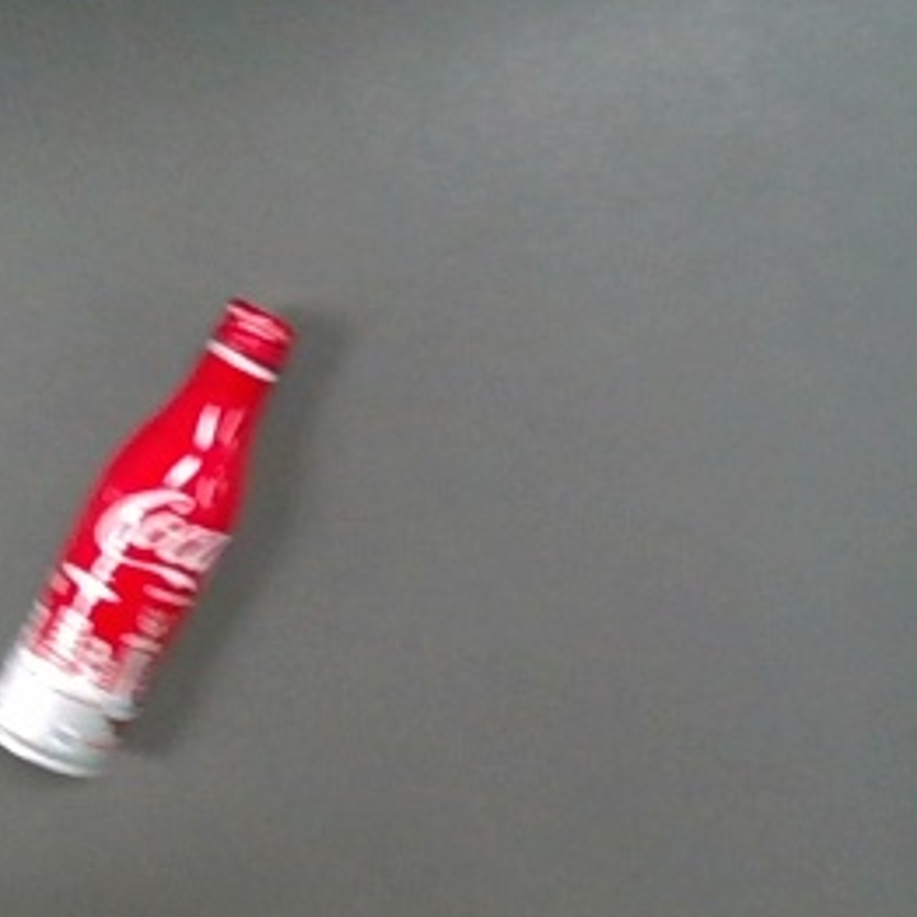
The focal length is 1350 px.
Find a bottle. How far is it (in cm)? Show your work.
Pixel: (162, 512)
Edges: (29, 757), (271, 315)
Span in the image = √((271 − 29)² + (757 − 315)²) = 504 px
Real span ≈ 18.5 cm
Distance from the camera = focal length × real span ÷ span in the image = 1350 × 18.5 ÷ 504 = 49.6 cm
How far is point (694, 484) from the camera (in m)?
0.533
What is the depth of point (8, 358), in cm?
52.2
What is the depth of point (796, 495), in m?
0.534
